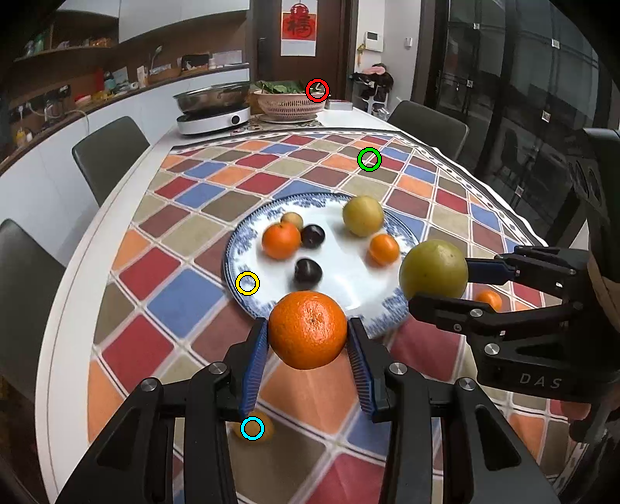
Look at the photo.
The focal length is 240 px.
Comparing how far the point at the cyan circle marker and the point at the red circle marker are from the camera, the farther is the point at the red circle marker.
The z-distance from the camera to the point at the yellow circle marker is 21.8 centimetres.
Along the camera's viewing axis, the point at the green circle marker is 46.2 centimetres out.
